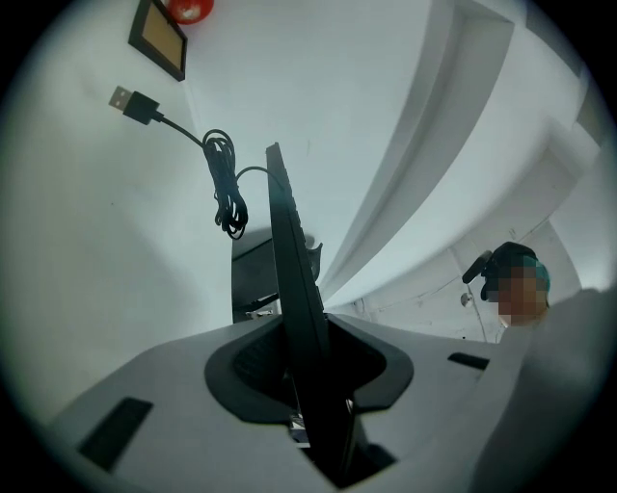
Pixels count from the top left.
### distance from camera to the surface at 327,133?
363 mm

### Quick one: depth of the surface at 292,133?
348 mm

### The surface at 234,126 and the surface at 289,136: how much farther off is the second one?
72 mm

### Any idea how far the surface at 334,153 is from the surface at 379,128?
167 mm

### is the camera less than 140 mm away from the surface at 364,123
No

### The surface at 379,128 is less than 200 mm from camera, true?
No

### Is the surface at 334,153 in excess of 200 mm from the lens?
Yes

